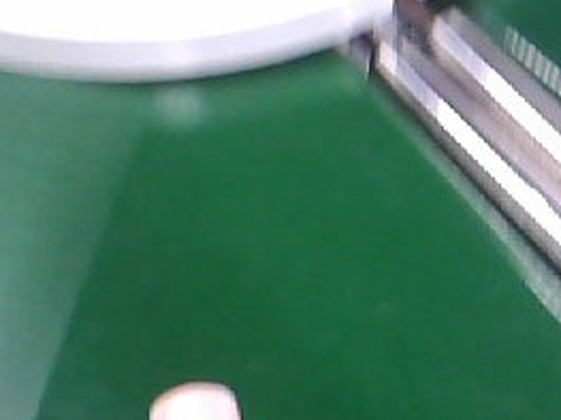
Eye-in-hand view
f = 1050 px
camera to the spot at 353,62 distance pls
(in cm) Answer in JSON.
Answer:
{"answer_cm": 65.2}
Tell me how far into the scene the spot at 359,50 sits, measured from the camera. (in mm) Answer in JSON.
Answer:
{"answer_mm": 660}
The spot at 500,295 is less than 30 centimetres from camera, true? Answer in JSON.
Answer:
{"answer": false}
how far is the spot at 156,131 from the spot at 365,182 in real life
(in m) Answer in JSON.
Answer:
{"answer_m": 0.124}
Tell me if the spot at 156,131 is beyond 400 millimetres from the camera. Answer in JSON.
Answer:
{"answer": true}
